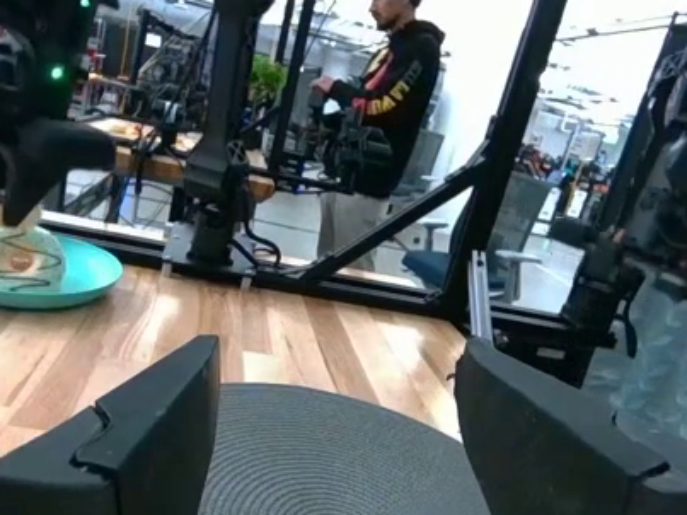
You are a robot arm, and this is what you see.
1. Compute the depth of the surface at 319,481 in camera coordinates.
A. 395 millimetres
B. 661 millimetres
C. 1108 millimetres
A
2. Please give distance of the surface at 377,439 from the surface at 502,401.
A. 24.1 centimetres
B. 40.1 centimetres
B
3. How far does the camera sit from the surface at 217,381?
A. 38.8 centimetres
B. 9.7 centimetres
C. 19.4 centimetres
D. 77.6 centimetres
B
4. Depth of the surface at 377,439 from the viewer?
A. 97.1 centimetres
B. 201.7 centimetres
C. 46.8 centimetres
C
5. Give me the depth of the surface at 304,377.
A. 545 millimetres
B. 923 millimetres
A
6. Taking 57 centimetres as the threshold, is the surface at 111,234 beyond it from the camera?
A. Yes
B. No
A
